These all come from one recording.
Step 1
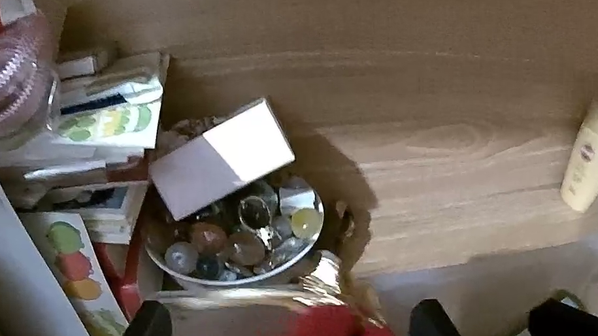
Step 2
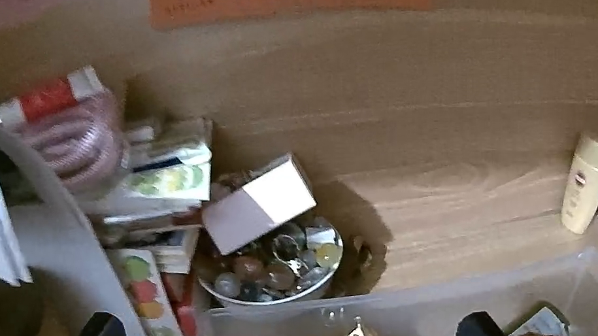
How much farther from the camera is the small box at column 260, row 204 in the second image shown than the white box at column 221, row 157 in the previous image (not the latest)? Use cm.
5.8
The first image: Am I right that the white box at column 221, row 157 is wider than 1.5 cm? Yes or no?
yes
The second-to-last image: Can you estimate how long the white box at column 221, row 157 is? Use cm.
7.1
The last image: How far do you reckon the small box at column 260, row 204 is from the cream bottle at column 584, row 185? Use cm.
30.9
